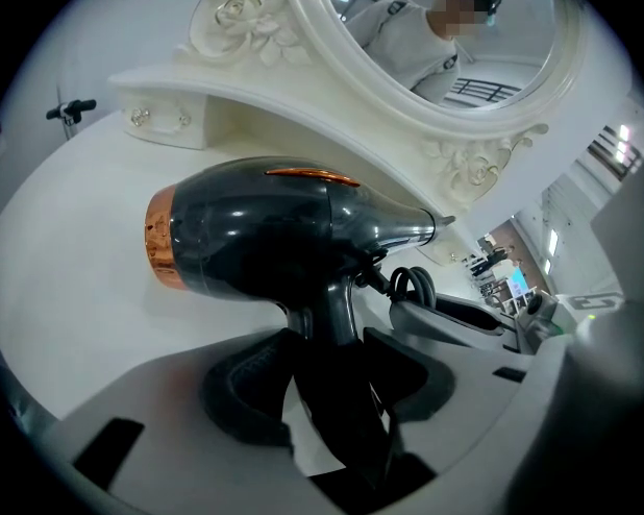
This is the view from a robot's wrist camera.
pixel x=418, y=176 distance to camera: 25.9 centimetres
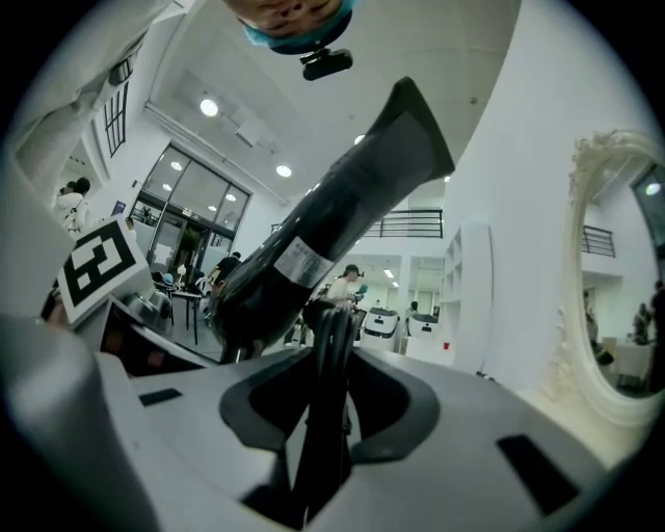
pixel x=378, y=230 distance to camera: 381.6 centimetres
